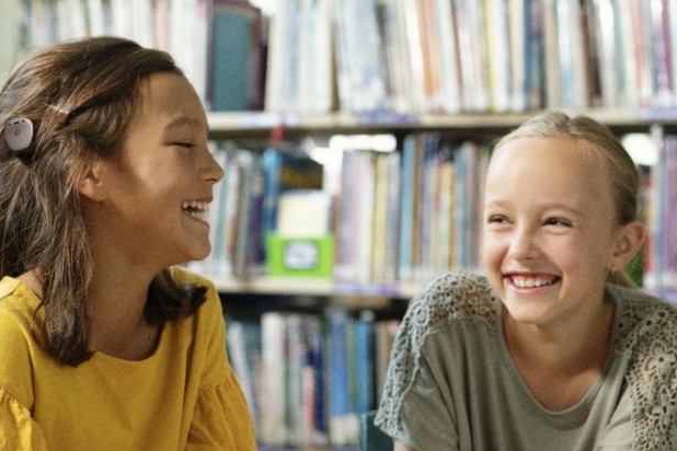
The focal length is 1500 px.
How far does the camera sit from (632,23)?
3.34 metres

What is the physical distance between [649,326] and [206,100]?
2.28 meters

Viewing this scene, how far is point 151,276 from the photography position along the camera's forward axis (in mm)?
1682

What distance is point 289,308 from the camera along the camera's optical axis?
399 cm

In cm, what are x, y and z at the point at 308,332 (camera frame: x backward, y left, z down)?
(-375, 8, 27)

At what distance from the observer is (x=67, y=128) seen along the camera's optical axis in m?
1.63

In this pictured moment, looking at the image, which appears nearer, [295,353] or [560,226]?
[560,226]

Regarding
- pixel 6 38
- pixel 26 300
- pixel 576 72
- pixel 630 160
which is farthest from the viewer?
pixel 6 38

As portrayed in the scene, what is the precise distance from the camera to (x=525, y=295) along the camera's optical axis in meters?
1.74

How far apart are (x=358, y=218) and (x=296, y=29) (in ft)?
1.71

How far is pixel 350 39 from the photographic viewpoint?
12.1 feet

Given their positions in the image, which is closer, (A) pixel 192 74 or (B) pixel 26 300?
(B) pixel 26 300

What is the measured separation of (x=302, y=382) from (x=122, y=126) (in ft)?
7.10

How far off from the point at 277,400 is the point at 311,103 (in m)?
0.75

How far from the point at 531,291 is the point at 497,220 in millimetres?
105

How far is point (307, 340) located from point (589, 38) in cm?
102

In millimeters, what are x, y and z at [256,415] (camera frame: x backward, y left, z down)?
(-3798, 207, 482)

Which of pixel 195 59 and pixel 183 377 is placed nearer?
pixel 183 377

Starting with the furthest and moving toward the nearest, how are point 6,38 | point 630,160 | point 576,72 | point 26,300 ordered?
point 6,38, point 576,72, point 630,160, point 26,300

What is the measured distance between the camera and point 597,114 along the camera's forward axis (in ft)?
11.1

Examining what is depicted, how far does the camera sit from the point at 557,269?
1.75m

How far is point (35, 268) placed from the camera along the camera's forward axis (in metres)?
1.61

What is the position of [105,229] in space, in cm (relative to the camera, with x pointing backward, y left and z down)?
(-166, 26, 0)
